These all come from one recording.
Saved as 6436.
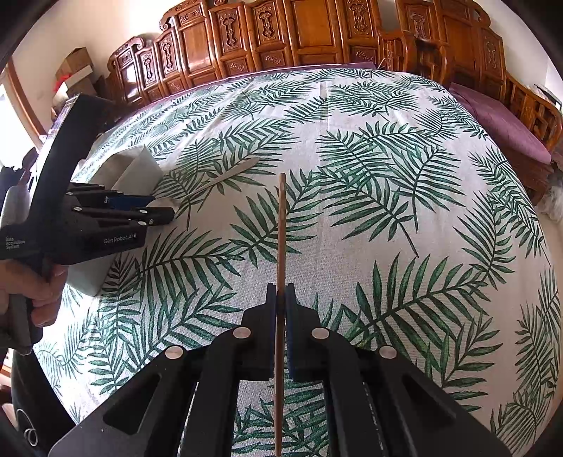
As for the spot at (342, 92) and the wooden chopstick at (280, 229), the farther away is the spot at (342, 92).
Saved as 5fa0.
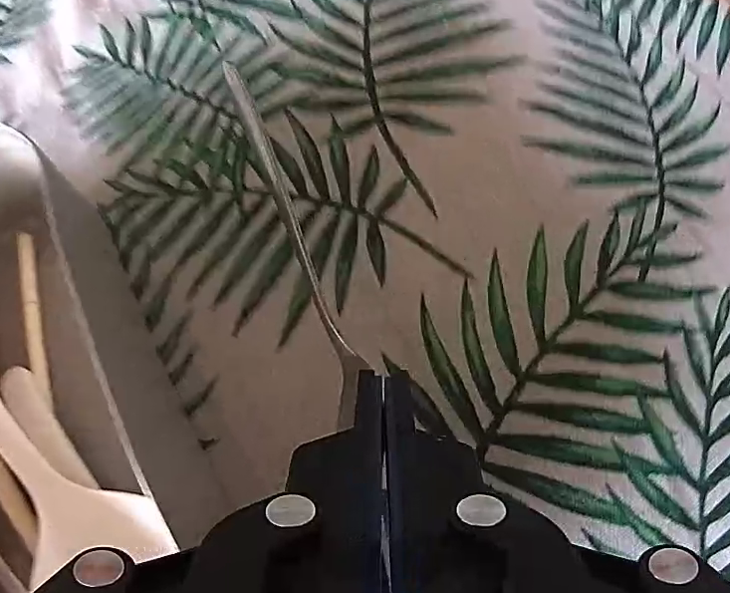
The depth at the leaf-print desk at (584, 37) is 8.3 inches.
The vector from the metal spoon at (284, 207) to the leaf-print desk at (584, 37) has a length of 5.2 inches.
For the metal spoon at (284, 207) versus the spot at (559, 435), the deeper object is the metal spoon at (284, 207).
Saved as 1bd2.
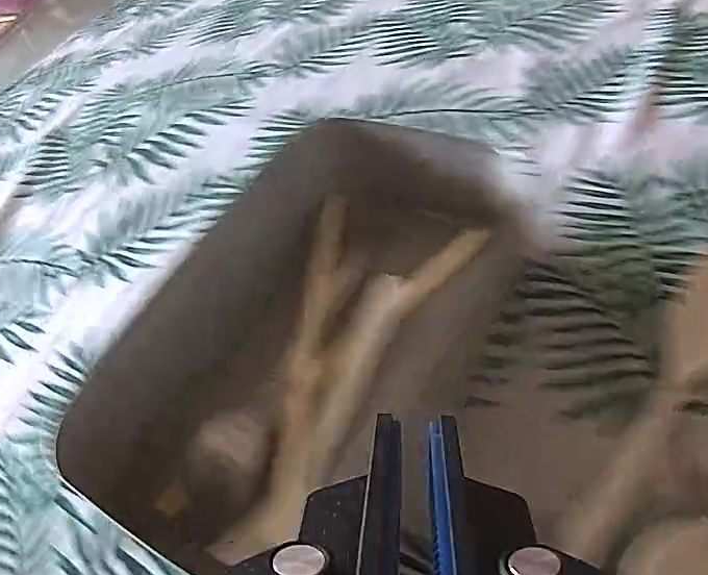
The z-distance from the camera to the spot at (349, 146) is 12.3 inches.
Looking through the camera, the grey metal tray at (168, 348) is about 10.7 inches away.
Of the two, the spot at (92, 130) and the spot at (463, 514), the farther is the spot at (92, 130).
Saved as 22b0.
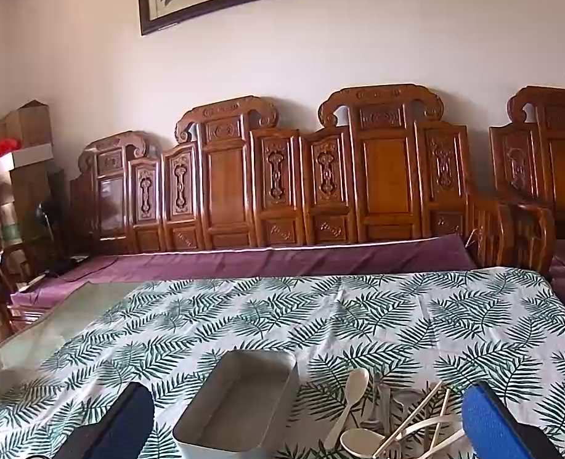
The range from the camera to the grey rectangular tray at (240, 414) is 19.5 inches.
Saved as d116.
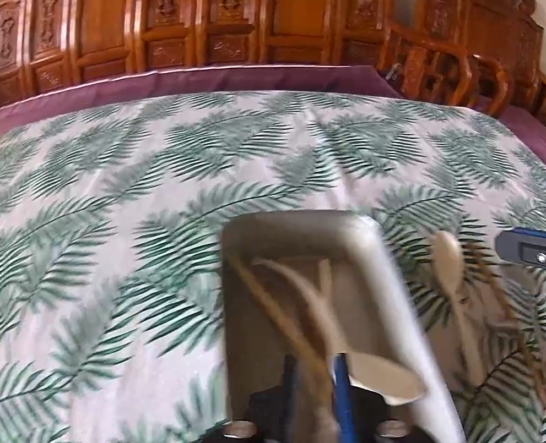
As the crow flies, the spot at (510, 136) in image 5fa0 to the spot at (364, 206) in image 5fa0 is 2.2 inches.
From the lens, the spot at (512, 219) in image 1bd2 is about 11.4 inches away.
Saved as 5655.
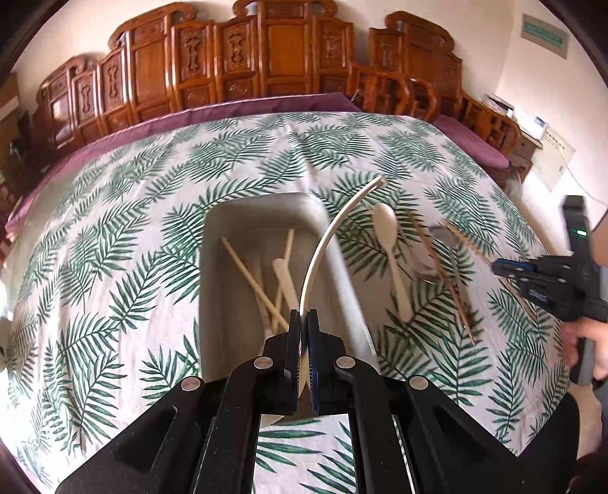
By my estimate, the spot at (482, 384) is 6.8 inches from the camera.
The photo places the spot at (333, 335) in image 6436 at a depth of 3.0 inches.
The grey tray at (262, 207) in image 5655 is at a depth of 9.7 inches.
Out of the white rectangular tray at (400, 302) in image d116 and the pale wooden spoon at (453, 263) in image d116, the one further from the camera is the pale wooden spoon.
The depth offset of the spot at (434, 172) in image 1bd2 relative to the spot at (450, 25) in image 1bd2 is -6.3 inches.
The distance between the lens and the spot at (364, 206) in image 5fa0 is 7.7 inches.
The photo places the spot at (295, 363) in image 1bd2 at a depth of 11.2 inches.
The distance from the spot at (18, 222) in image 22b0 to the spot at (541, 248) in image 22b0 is 92.5 inches.
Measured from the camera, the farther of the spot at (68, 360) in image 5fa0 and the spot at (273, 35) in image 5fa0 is the spot at (273, 35) in image 5fa0.
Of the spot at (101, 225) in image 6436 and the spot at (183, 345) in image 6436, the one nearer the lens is the spot at (101, 225) in image 6436.
